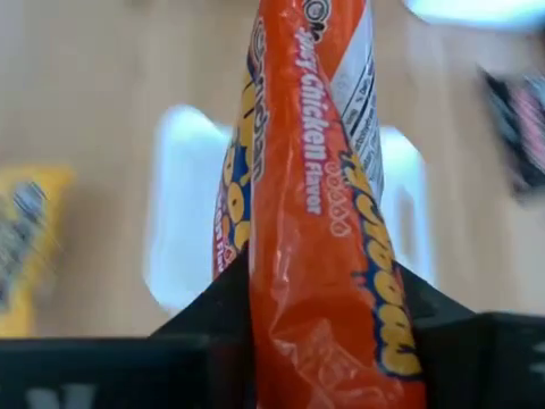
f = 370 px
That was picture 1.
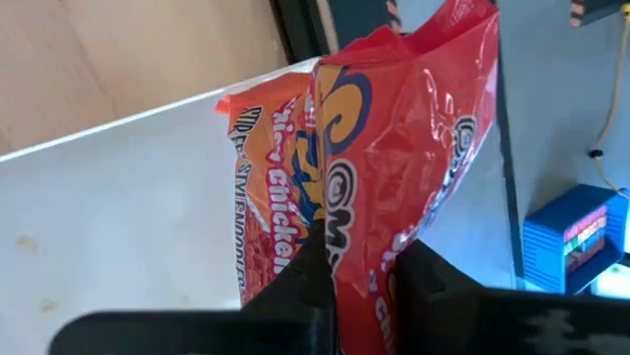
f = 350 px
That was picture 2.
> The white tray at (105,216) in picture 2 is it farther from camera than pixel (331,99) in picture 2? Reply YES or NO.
YES.
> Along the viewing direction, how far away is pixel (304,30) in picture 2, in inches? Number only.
7.8
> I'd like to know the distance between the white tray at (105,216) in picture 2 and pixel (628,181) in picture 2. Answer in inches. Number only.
113.9
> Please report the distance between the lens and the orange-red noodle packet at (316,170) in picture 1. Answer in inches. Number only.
3.0
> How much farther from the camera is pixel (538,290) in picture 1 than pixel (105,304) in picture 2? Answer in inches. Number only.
7.1
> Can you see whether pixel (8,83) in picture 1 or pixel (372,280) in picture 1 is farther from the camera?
pixel (8,83) in picture 1
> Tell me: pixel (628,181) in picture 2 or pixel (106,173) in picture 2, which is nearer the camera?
pixel (106,173) in picture 2
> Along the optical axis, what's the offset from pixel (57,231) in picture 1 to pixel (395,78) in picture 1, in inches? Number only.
5.3
